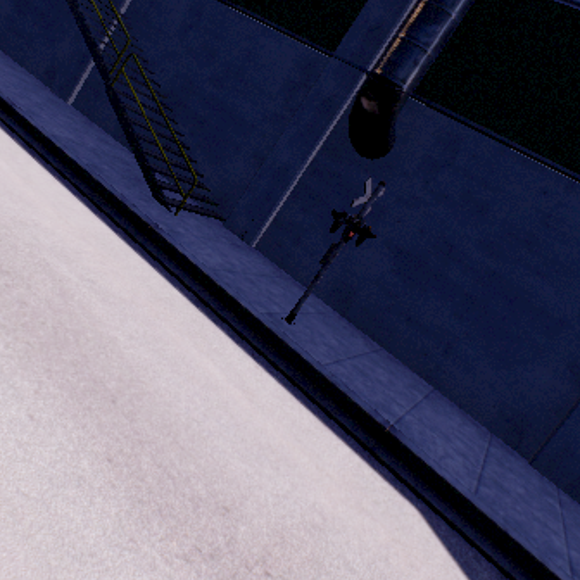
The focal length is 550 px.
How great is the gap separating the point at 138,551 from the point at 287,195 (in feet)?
34.2

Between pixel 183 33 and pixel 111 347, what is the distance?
1197cm

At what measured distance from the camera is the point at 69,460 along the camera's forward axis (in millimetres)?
4006

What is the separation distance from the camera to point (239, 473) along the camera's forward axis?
209 inches

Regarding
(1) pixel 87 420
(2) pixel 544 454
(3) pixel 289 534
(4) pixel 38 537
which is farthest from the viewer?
(2) pixel 544 454

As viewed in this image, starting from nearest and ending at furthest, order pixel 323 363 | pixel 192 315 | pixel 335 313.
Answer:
pixel 192 315, pixel 323 363, pixel 335 313

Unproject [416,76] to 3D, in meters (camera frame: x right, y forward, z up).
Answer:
(2.55, 11.12, 4.37)

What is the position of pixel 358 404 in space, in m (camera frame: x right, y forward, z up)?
(0.88, 8.18, -1.51)

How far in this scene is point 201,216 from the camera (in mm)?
13097

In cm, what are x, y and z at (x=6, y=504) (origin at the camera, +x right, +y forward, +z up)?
(-171, 335, -127)

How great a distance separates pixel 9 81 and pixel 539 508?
48.0ft

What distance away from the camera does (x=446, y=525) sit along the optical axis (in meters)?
7.31

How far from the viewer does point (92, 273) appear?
22.8 ft

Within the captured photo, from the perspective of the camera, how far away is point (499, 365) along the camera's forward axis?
38.6 feet

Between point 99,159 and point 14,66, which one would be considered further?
point 14,66

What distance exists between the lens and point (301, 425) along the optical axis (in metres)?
7.10

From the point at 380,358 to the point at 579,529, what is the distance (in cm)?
388

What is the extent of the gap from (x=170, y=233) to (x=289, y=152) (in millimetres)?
4542

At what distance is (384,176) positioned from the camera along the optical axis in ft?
41.2

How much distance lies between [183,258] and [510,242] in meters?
6.61

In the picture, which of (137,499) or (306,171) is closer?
(137,499)

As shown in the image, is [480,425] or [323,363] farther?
[480,425]

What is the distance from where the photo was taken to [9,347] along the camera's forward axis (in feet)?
15.0
